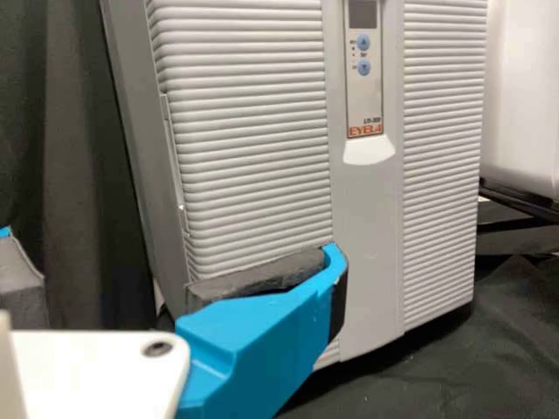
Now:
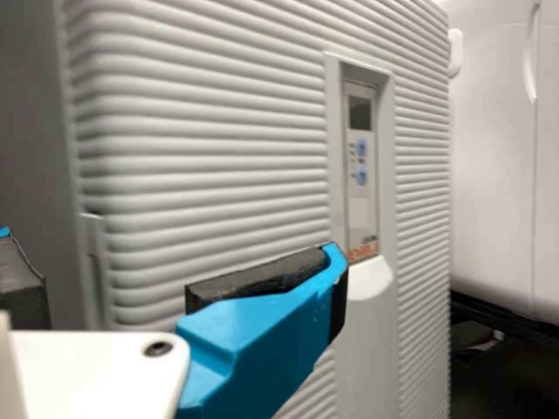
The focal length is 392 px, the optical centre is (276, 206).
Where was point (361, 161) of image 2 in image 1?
[363, 54]
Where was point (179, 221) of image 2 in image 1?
[208, 96]
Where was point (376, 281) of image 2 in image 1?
[377, 154]
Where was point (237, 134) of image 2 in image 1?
[245, 39]
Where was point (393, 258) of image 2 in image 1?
[397, 137]
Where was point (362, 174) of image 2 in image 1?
[364, 66]
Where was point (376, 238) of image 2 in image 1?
[380, 120]
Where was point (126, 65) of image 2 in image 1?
[170, 0]
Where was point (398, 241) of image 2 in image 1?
[406, 123]
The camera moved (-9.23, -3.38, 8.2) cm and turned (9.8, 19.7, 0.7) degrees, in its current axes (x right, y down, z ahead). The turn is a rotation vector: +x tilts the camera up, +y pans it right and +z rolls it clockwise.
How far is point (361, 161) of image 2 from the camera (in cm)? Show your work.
Same point in image 1: (363, 54)
Lens distortion: small
With the camera's turn undone = (363, 54) rotated by (-9.8, -19.7, -0.7) degrees = (224, 129)
Disparity in x = 224 - 361 = -137 px
Pixels from centre = 224 - 276 = -52 px
Depth = (focal length * move right - pixels from centre * move ahead) / disparity = (392 * (-9.23) - (-52) * 8.2) / (-137) = (-3618.16 - (-426.4)) / (-137) = -3191.76 / (-137) = 23.3 cm
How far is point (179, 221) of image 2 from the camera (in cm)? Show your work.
Same point in image 1: (208, 96)
Lens distortion: small
With the camera's turn undone = (208, 96) rotated by (-9.8, -19.7, -0.7) degrees = (58, 159)
Disparity in x = 58 - 179 = -121 px
Pixels from centre = 58 - 276 = -218 px
Depth = (focal length * move right - pixels from centre * move ahead) / disparity = (392 * (-9.23) - (-218) * 8.2) / (-121) = (-3618.16 - (-1787.6)) / (-121) = -1830.56 / (-121) = 15.1 cm
